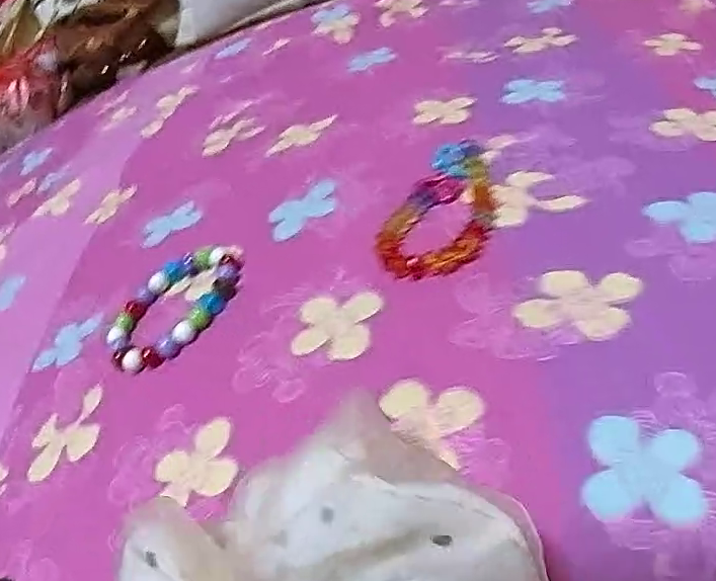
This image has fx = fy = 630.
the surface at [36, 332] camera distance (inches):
13.4
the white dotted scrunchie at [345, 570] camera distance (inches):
4.7
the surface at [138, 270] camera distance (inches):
13.3
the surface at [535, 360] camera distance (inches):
7.9
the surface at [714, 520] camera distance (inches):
5.5
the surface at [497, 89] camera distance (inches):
14.3
